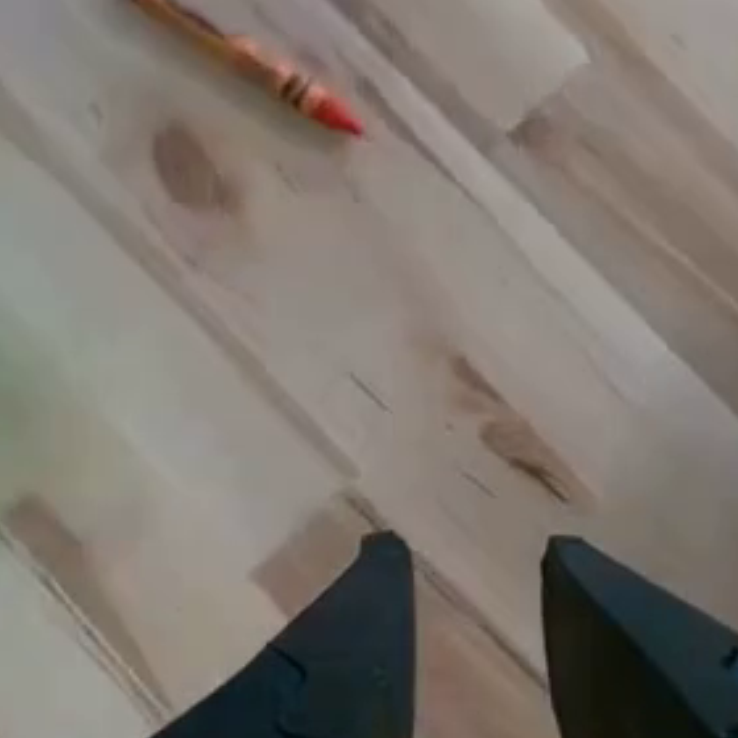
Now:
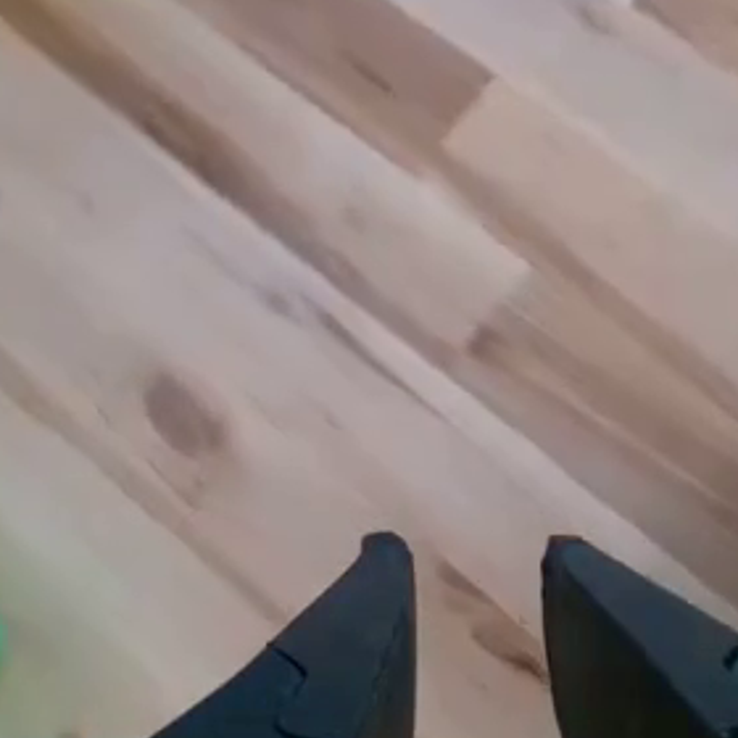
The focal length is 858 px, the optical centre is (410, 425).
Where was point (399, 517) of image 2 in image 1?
[417, 305]
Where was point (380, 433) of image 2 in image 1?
[408, 213]
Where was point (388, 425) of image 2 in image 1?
[418, 206]
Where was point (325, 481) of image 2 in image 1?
[342, 256]
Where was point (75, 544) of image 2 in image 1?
[56, 293]
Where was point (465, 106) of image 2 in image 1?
out of view
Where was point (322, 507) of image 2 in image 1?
[336, 284]
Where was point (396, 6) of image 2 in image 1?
out of view
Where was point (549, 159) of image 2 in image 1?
out of view
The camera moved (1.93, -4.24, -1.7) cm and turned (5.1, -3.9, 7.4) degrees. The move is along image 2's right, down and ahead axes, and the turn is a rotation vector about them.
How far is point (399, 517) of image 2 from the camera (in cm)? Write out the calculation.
Same point in image 1: (417, 305)
Lens distortion: small
Corrected for the turn = (417, 305) rotated by (-5.1, 3.9, -7.4) degrees = (465, 378)
Parallax in y = 378 − 517 = -139 px
Pixels from centre = 378 − 425 = -47 px
Depth = (focal length × move down − pixels from centre × move ahead) ÷ parallax = (858 × (-4.24) − (-47) × (-1.7)) ÷ (-139) = (-3637.92 − 79.9) ÷ (-139) = -3717.82 ÷ (-139) = 26.7 cm
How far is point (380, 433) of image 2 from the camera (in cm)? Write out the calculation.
Same point in image 1: (408, 213)
Lens distortion: small
Corrected for the turn = (408, 213) rotated by (-5.1, 3.9, -7.4) degrees = (444, 290)
Parallax in y = 290 − 433 = -143 px
Pixels from centre = 290 − 425 = -135 px
Depth = (focal length × move down − pixels from centre × move ahead) ÷ parallax = (858 × (-4.24) − (-135) × (-1.7)) ÷ (-143) = (-3637.92 − 229.5) ÷ (-143) = -3867.42 ÷ (-143) = 27.0 cm
